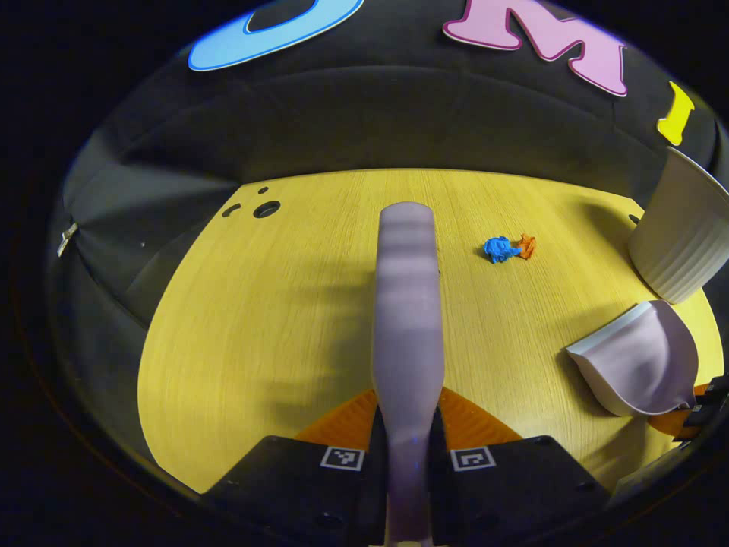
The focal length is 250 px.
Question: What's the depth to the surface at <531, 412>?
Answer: about 14.7 cm

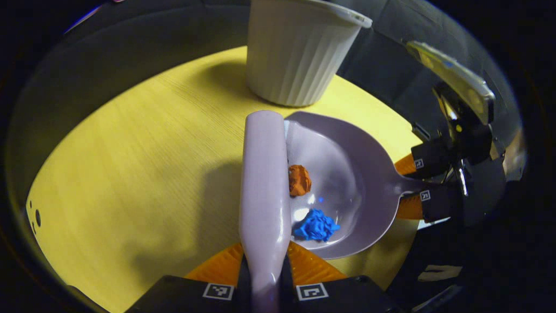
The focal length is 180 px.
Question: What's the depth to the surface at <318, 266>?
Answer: about 9.0 cm

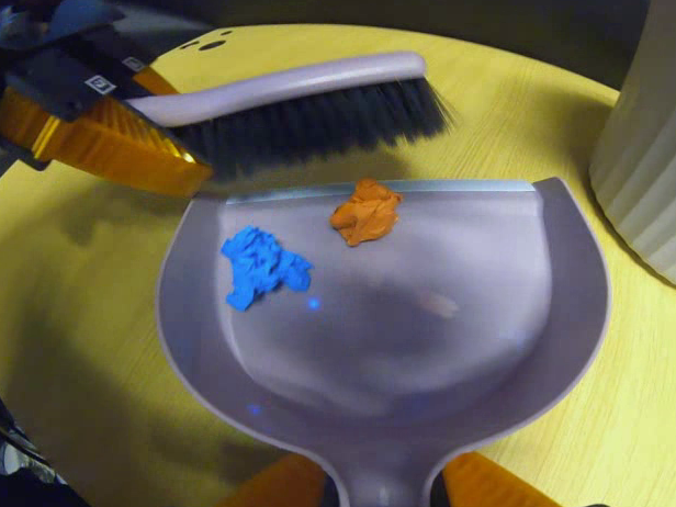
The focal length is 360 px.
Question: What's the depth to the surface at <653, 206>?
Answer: about 12.2 cm

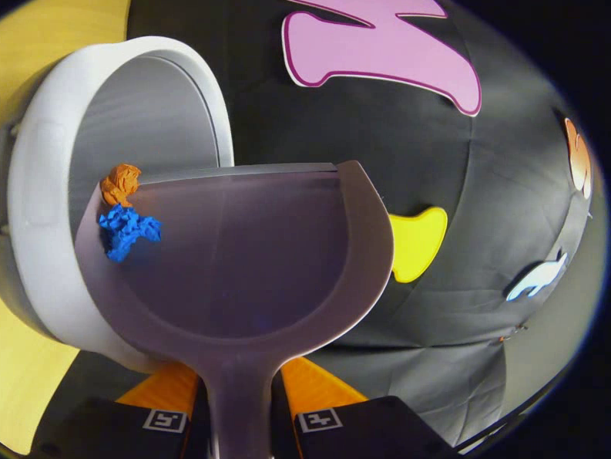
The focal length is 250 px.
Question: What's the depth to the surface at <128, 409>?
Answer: about 4.3 cm

